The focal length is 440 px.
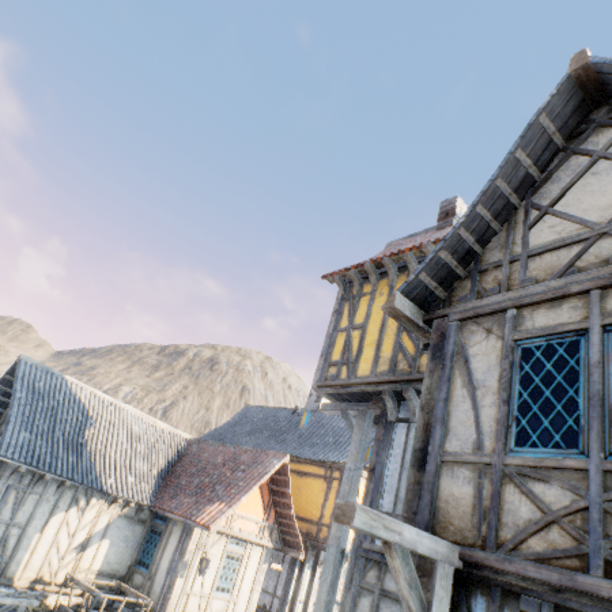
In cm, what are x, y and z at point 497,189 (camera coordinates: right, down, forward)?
(250, -150, 611)

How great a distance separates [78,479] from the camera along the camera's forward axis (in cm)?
1210

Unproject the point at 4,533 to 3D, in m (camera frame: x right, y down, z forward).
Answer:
(-8.19, 6.22, 10.80)

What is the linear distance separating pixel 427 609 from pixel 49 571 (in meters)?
12.5

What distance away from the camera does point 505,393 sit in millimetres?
4881

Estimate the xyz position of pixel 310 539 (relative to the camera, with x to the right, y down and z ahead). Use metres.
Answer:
(0.16, 9.12, 16.35)

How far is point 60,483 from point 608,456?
13414 mm

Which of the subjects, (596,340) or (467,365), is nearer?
(596,340)

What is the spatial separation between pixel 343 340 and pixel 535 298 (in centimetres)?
535

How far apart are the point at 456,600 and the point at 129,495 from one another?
39.3ft

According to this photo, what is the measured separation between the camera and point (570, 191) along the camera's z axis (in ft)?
19.1

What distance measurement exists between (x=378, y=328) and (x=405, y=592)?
6.14 m

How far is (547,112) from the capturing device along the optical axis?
602cm

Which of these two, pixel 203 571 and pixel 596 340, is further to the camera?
pixel 203 571

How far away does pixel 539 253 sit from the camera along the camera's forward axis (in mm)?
5613

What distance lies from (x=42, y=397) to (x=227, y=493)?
669 cm

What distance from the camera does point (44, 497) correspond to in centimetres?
1173

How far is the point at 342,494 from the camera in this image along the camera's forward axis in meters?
8.84

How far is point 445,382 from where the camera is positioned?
555cm

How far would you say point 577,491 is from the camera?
391 centimetres

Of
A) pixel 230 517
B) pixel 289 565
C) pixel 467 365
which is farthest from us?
pixel 289 565

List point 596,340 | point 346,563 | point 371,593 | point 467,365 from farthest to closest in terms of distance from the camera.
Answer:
point 346,563, point 371,593, point 467,365, point 596,340

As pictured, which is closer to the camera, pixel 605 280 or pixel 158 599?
pixel 605 280
